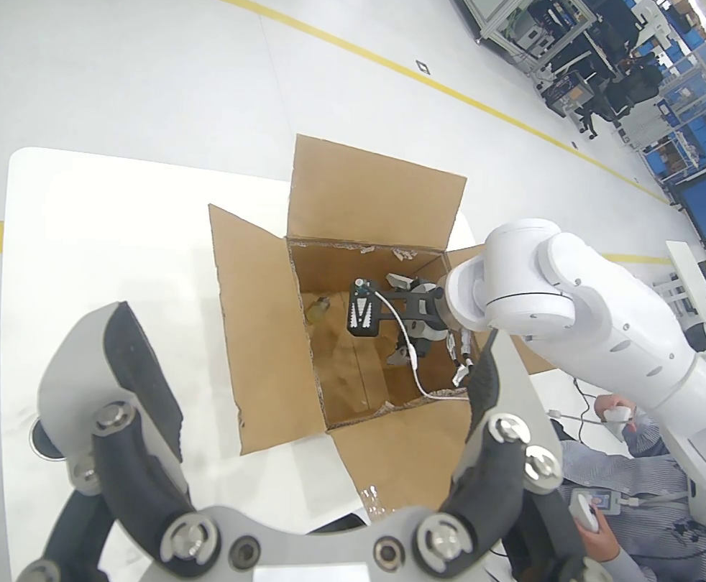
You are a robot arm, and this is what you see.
How long would a straight line from the point at (584, 219) to the point at (4, 162) be?
[A] 15.5 feet
[B] 25.9 feet
[C] 9.3 feet
A
Can you tell me whether the point at (577, 190) or the point at (438, 56) is closer to the camera?
[A] the point at (577, 190)
[B] the point at (438, 56)
B
How far is the point at (584, 219) from where the picture was taken?
[A] 2.8 feet
[B] 6.1 feet
[C] 13.0 feet
C
